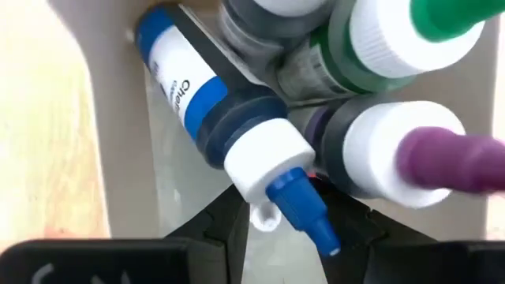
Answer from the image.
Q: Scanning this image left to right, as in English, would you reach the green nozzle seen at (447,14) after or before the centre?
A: After.
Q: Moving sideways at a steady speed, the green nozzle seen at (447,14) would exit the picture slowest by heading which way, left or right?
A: Left.
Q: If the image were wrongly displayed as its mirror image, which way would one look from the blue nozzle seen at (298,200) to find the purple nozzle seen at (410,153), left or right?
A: Left.
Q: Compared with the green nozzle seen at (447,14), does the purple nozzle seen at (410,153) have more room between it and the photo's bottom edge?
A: No.
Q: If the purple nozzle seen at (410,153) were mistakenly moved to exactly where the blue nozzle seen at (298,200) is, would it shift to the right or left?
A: Left.
